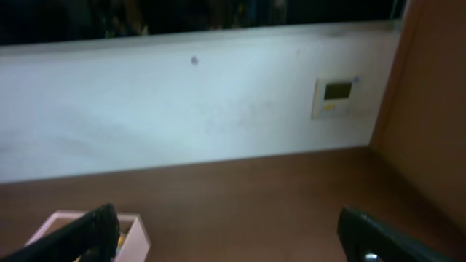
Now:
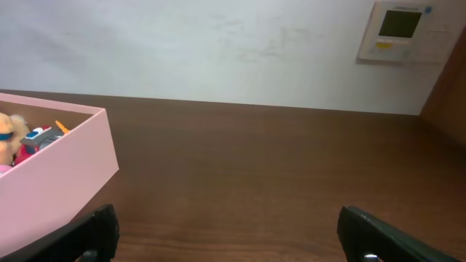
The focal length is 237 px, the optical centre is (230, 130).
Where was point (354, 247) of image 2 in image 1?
on the gripper
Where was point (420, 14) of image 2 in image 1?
[351, 83]
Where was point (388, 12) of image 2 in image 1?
[327, 85]
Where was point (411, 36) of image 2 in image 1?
[348, 97]
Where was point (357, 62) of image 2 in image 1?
[312, 119]
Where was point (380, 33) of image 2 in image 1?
[325, 99]
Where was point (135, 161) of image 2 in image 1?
[159, 235]
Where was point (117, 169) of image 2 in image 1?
[149, 246]
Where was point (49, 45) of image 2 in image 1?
[72, 143]
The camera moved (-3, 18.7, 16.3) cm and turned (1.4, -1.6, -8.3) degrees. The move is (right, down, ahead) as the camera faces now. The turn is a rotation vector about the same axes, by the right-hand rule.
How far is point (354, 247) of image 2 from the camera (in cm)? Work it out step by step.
Match in image 1: it moves with the camera, so can't triangulate
Depth ≈ 8.4 cm
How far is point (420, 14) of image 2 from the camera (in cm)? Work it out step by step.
Match in image 1: (351, 83)
Lens distortion: small
Without the rotation = (351, 83) rotated by (-1.4, 1.6, 8.3) degrees = (364, 107)
Shift in y = 107 - 14 = 93 px
Pixels from centre = 107 - 130 = -23 px
Depth = (focal length × move down - pixels from centre × move ahead) / shift = (237 × 18.7 - (-23) × 16.3) / 93 = (4431.9 - (-374.9)) / 93 = 4806.8 / 93 = 51.7 cm
